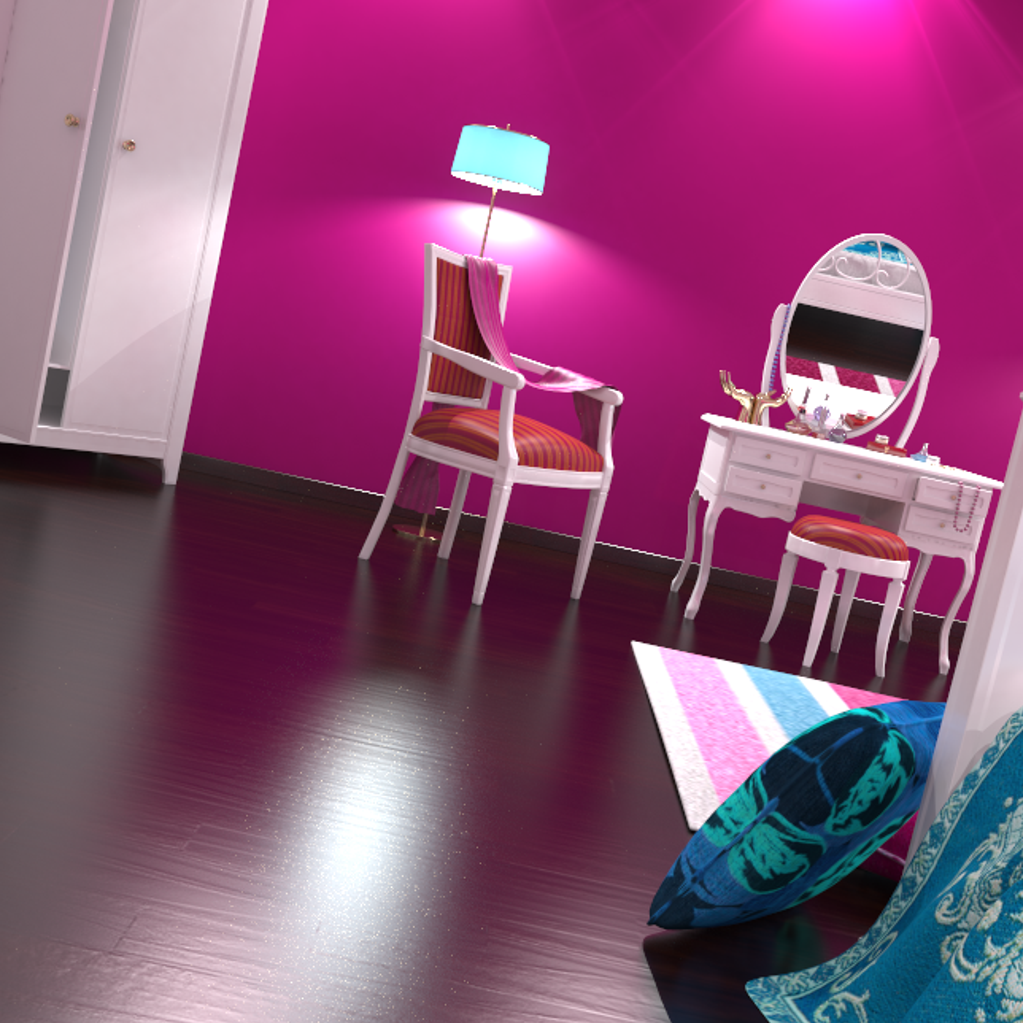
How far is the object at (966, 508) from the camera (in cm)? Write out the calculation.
Endpoints: (972, 485), (960, 532)
Physical span: about 14.0 cm
Apparent span = sqrt((972 - 960)^2 + (532 - 485)^2) = 49 px
Focal length: about 1410 px
Distance = focal length * physical span / apparent span = 1410 * 14.0 / 49 = 402.9 cm
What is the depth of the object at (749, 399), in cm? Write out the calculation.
Endpoints: (719, 372), (791, 393)
Physical span: about 23.7 cm
Apparent span = sqrt((791 - 719)^2 + (393 - 372)^2) = 75 px
Distance = focal length * physical span / apparent span = 1410 * 23.7 / 75 = 445.6 cm
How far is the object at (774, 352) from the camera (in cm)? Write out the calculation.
Endpoints: (778, 304), (770, 393)
Physical span: about 29.0 cm
Apparent span = sqrt((778 - 770)^2 + (393 - 304)^2) = 89 px
Distance = focal length * physical span / apparent span = 1410 * 29.0 / 89 = 459.4 cm
